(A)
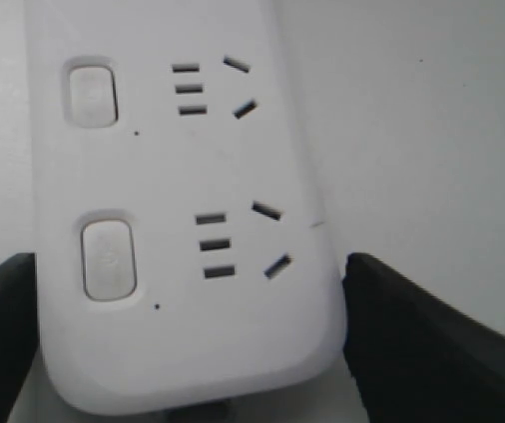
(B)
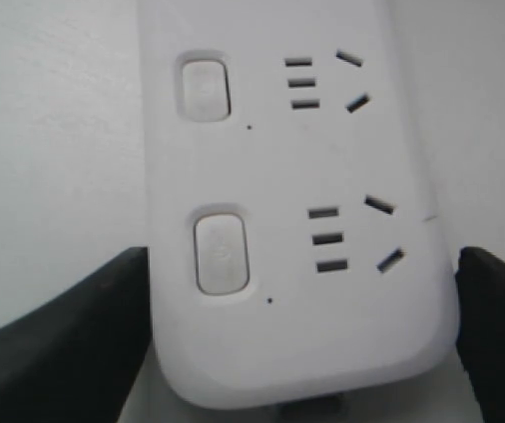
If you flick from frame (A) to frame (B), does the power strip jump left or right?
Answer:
right
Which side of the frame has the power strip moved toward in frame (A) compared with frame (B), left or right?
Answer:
left
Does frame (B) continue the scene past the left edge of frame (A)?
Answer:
yes
